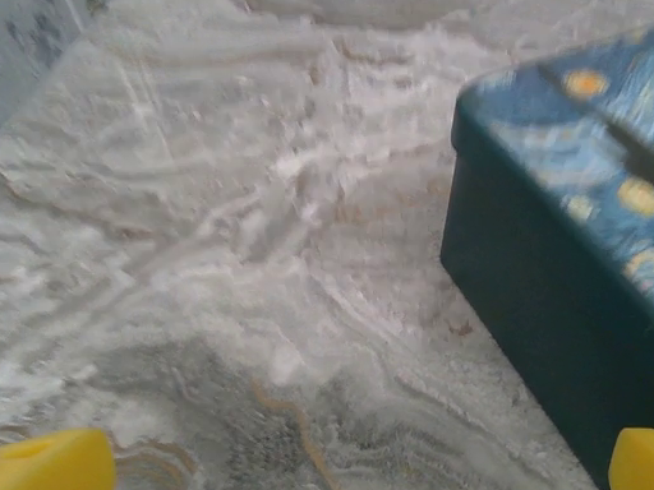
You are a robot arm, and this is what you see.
What distance separates the spot at (148, 60) from the camera? I need it in cm. No need to be exact. Reply in plain English.
In this image, the depth of the spot at (148, 60) is roughly 31 centimetres.
For the spot at (594, 46) and the spot at (381, 112), which is farther from the camera? Reply in plain English.
Of the spot at (594, 46) and the spot at (381, 112), the one sitting further away is the spot at (381, 112).
Please tell me the depth of the spot at (217, 95) as seen from the camera. I need it in cm. No need to be exact. Reply in plain English.
The depth of the spot at (217, 95) is 29 centimetres.
how far is the spot at (239, 101) from the spot at (148, 60) in real life
I need it in cm. No need to be exact. Reply in plain English.
The actual distance between the spot at (148, 60) and the spot at (239, 101) is close to 8 centimetres.
